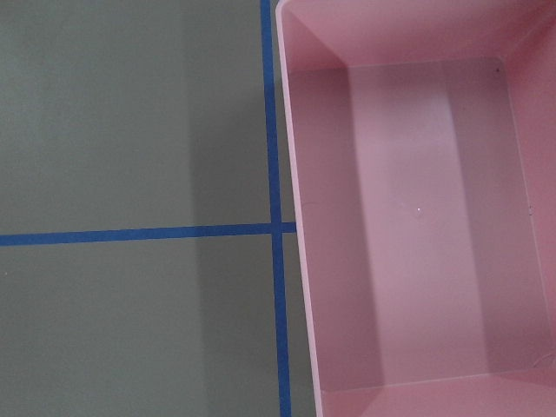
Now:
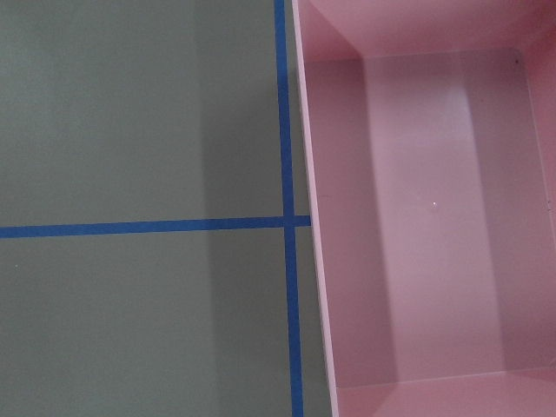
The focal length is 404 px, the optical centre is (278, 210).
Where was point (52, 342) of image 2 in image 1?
[41, 350]
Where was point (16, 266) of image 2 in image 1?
[6, 274]
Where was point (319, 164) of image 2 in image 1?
[305, 171]
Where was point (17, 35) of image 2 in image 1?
[7, 45]
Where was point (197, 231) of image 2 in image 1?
[185, 238]
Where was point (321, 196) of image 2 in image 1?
[307, 203]
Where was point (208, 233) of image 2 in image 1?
[196, 240]
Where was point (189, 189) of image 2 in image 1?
[178, 197]
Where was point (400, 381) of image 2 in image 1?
[387, 385]
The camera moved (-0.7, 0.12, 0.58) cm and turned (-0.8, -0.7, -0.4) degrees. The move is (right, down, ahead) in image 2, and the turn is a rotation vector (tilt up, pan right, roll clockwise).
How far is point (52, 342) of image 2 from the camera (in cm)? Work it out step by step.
Match in image 1: (41, 350)
Lens distortion: small
Corrected for the turn = (41, 350) rotated by (0.8, 0.7, 0.4) degrees = (48, 341)
Shift in x = 48 - 52 = -4 px, too small to triangulate
Depth by eye ~ 35.0 cm
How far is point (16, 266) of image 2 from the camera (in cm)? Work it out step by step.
Match in image 1: (6, 274)
Lens distortion: small
Corrected for the turn = (6, 274) rotated by (0.8, 0.7, 0.4) degrees = (13, 266)
Shift in x = 13 - 16 = -3 px, too small to triangulate
Depth by eye ~ 35.7 cm
